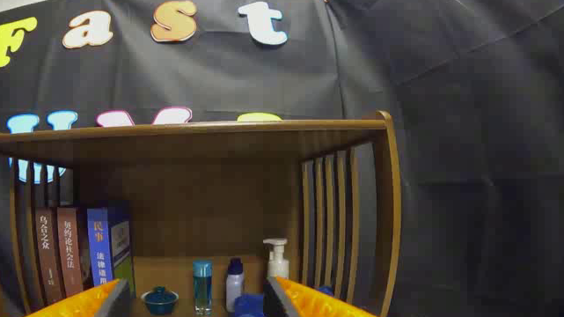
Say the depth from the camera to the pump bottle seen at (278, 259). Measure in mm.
I'd estimate 548 millimeters.
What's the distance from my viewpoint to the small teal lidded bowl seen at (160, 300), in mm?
452 millimeters.
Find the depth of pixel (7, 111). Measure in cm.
That's 74.8 centimeters.
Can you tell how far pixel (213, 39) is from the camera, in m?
Looks like 1.030 meters.
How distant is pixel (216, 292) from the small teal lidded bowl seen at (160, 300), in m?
~0.159 meters
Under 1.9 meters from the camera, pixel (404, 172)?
Yes.
